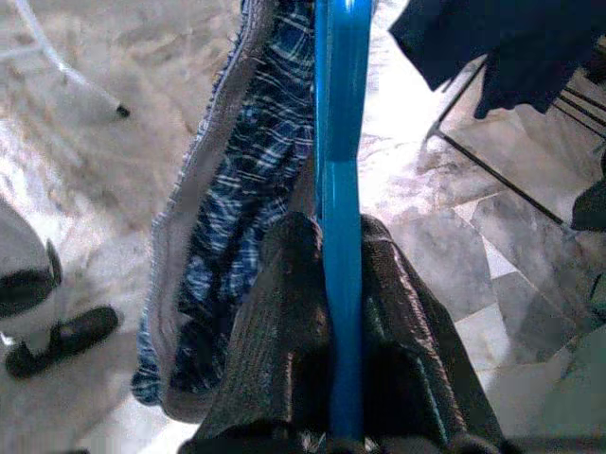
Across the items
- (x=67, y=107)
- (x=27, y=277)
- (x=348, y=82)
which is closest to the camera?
(x=348, y=82)

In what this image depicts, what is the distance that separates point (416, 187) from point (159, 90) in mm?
819

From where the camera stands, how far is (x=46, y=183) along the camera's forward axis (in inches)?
35.11

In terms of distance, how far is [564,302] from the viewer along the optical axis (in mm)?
1015

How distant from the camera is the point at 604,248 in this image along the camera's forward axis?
3.817 ft

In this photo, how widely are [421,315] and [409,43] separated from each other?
0.725 metres

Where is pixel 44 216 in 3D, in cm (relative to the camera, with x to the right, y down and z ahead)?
(-57.2, -1.7, 84.6)

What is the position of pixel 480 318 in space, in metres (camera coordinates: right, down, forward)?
(0.435, 0.232, 0.934)

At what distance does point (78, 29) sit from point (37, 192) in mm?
655

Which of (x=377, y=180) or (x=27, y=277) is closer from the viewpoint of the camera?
(x=27, y=277)

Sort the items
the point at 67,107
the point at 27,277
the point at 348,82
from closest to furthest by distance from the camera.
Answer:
the point at 348,82 → the point at 27,277 → the point at 67,107

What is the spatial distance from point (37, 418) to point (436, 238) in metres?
0.949

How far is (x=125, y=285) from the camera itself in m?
0.801

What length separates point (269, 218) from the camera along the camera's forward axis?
0.535 ft

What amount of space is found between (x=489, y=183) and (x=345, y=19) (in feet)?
4.299

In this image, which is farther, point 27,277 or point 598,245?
point 598,245

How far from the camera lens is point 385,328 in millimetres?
59

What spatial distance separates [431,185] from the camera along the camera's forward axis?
116.4 cm

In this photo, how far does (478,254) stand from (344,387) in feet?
3.589

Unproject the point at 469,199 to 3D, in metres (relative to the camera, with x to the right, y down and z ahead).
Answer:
(0.508, -0.075, 1.167)

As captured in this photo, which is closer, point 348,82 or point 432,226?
point 348,82

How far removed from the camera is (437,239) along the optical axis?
104.6 cm

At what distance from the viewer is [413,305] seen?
0.062m
